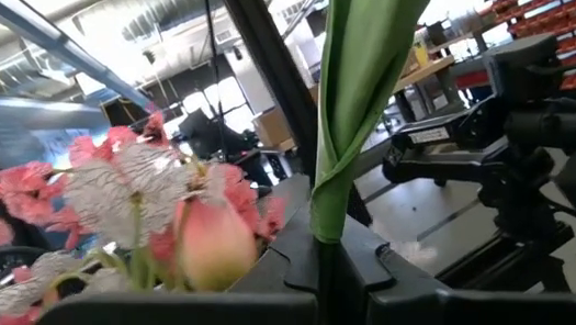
3D distance between pixel [82, 23] and pixel [57, 317] (metres) ... 4.13
depth of pixel [102, 75] (metres) ... 3.59
distance from pixel [266, 130] to pixel [542, 0] (metres) ... 2.66
pixel [266, 130] or pixel [82, 23] in front ... pixel [266, 130]
pixel [57, 317] distance from lens (metres) ... 0.04
